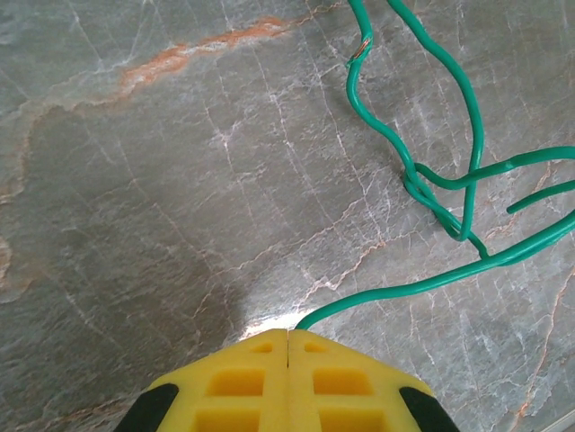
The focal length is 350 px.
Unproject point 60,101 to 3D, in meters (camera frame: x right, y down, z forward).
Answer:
(-0.054, -0.028, 0.086)

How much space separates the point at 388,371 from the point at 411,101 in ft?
0.339

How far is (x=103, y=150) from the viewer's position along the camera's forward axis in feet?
0.296

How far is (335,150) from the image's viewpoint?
12.1cm

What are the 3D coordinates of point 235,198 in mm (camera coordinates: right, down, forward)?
(-14, -6, 107)

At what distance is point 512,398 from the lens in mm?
176

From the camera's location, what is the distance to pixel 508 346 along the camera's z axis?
17.2 centimetres

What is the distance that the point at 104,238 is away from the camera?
92 mm

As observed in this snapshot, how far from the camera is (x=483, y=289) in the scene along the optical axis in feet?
0.527

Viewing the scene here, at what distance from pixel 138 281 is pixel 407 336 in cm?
10.5

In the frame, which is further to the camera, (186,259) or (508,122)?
(508,122)

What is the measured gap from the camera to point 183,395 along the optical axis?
0.062 m

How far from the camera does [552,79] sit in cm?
17.4

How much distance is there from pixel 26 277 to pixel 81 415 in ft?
0.128

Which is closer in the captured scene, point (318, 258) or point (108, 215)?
point (108, 215)

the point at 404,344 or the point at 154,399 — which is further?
the point at 404,344

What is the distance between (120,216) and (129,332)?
32 millimetres
